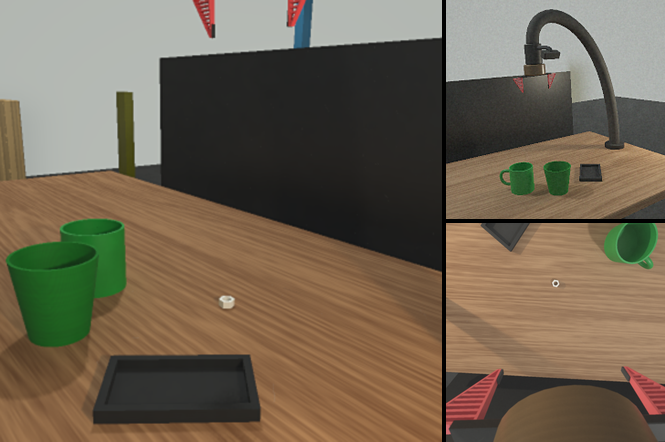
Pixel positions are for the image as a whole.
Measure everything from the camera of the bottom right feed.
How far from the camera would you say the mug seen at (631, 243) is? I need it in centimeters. 36.1 cm
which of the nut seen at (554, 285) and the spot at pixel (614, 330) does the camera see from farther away The spot at pixel (614, 330)
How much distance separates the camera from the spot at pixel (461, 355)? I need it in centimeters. 50.6 cm
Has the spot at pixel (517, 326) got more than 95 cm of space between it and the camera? No
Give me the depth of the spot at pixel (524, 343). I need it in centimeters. 48.6 cm
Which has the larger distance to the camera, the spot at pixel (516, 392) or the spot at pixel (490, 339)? The spot at pixel (516, 392)
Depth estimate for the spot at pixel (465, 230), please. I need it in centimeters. 35.4 cm
